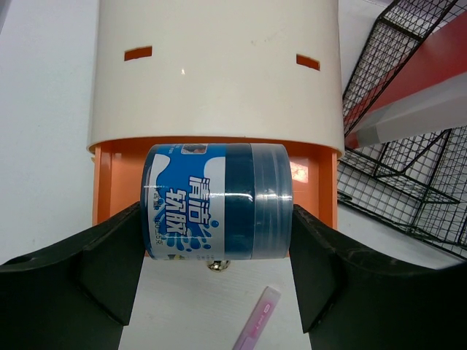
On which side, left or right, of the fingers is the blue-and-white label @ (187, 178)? Left.
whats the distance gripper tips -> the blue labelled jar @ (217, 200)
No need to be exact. 3 cm.
